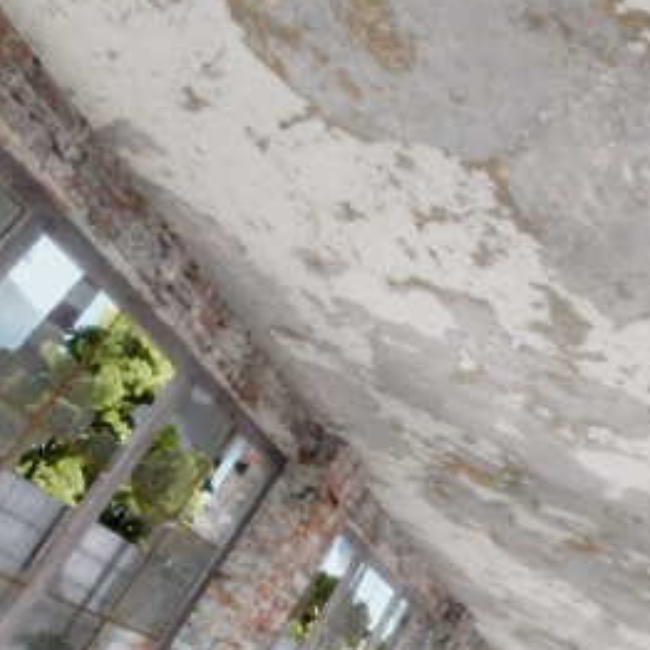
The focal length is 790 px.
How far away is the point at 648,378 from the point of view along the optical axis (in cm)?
279

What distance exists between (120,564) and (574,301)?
2635 cm

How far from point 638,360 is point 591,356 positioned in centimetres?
21

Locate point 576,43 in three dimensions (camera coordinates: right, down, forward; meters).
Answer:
(0.59, -0.65, 1.85)

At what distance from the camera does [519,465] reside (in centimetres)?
427

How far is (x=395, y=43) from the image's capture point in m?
2.22

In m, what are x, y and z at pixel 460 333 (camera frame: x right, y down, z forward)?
(0.59, 0.04, 3.38)

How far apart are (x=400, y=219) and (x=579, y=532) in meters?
2.74

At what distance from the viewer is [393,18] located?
216 cm

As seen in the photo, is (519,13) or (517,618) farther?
(517,618)

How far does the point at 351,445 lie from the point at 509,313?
9.81ft

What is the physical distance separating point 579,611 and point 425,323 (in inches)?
167

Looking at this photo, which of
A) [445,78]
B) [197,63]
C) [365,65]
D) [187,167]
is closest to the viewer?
[445,78]

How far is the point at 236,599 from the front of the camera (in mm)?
5341

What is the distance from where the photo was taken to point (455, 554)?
706 cm

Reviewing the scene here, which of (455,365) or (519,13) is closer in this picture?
(519,13)

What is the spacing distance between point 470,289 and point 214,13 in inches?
47.9

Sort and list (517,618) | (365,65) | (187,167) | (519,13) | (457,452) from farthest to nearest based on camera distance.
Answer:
(517,618), (457,452), (187,167), (365,65), (519,13)

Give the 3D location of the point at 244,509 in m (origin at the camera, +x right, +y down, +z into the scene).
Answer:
(-0.51, 1.29, 5.60)

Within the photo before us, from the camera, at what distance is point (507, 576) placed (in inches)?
265

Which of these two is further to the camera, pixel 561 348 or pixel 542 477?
pixel 542 477

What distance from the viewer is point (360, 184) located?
9.48 ft

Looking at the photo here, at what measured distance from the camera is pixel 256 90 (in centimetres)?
280
